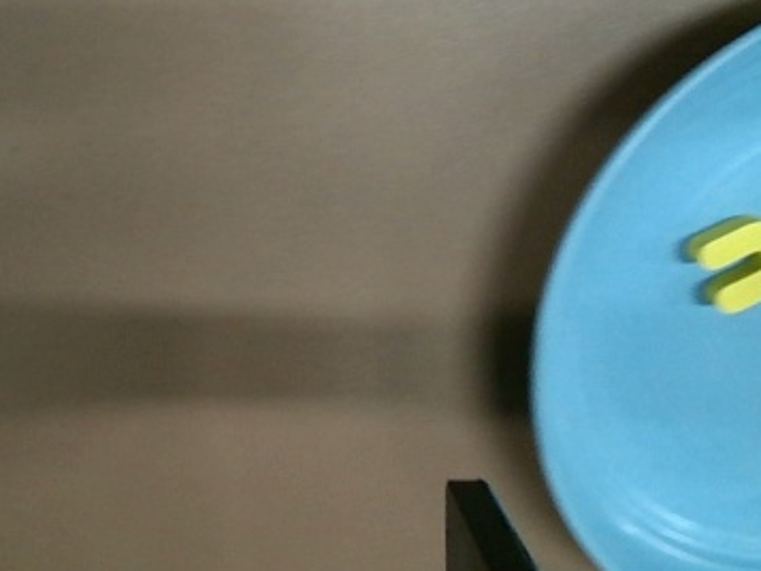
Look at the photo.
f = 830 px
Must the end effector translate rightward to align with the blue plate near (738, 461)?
Yes
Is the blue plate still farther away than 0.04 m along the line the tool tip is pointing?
Yes
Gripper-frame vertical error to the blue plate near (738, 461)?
Down: 0.032 m
